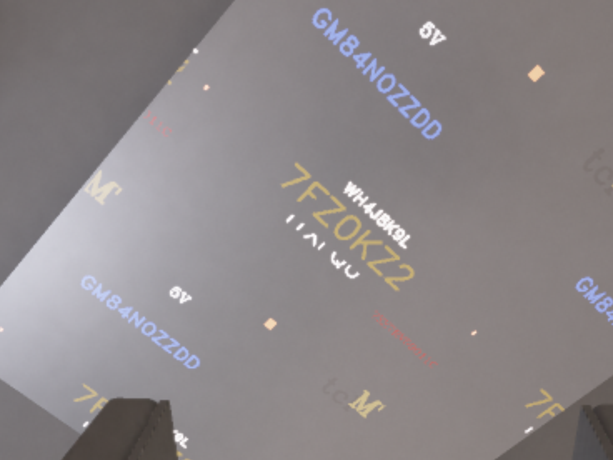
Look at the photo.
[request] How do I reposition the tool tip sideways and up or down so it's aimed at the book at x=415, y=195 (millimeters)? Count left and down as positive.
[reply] (-10, -14)
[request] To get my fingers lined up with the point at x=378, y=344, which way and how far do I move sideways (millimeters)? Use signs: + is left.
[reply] -1
